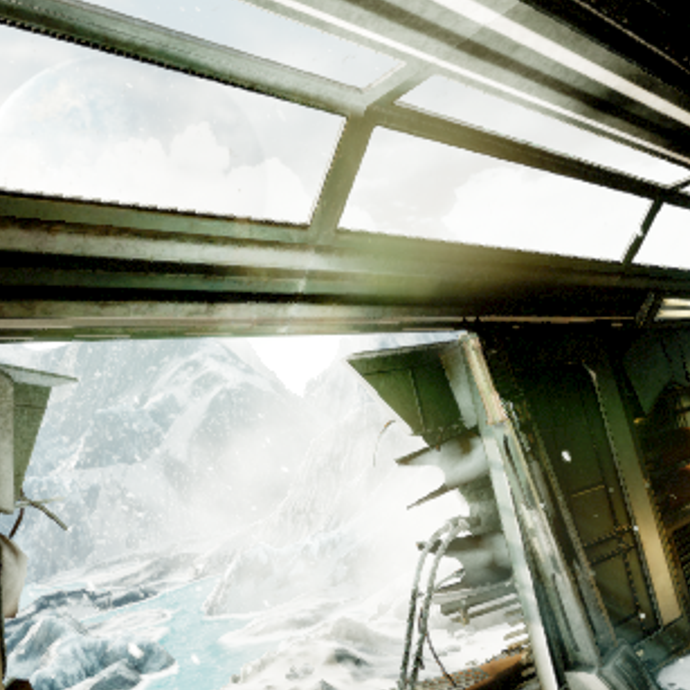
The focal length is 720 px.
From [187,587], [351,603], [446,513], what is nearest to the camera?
[351,603]

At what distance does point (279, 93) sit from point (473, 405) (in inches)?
124

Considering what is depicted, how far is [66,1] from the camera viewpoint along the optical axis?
233cm

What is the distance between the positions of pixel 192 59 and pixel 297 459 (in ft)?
164

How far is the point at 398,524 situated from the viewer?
19.0 meters

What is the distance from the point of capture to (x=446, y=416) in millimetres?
5620

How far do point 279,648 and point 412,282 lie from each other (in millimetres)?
11516

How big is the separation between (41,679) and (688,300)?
42.1 feet

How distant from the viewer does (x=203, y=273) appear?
11.1ft

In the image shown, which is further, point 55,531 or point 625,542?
point 55,531

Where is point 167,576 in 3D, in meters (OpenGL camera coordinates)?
(-7.08, -9.10, -29.18)

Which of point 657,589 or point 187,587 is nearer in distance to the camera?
point 657,589

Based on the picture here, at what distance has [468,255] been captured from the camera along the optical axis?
4.66 meters

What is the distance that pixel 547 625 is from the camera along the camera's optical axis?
198 inches

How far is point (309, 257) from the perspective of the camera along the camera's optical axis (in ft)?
12.3

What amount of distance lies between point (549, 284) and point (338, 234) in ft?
7.83

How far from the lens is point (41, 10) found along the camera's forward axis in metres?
2.34

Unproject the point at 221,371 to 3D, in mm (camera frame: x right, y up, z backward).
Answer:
(-10491, -2109, -60886)

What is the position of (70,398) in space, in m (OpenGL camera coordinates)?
(-25.78, -4.87, -67.74)

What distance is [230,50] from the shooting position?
280 centimetres

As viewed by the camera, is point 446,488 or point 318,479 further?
point 318,479

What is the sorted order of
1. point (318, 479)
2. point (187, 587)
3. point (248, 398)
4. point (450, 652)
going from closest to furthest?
point (450, 652), point (187, 587), point (318, 479), point (248, 398)

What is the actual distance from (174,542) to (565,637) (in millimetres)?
40049
